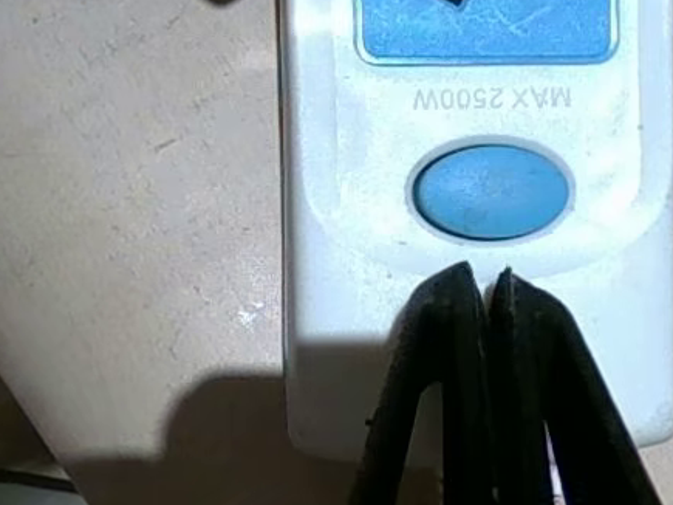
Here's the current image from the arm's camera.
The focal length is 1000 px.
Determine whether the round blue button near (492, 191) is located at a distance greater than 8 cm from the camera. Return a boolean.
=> True
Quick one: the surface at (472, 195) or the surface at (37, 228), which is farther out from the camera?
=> The surface at (37, 228)
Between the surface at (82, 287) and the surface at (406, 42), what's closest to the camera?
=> The surface at (406, 42)
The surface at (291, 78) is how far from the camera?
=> 13.5 cm
